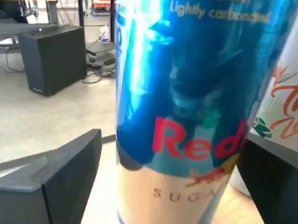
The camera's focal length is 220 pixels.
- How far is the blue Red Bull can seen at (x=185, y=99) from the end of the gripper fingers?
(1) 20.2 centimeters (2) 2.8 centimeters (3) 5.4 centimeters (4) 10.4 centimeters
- (3)
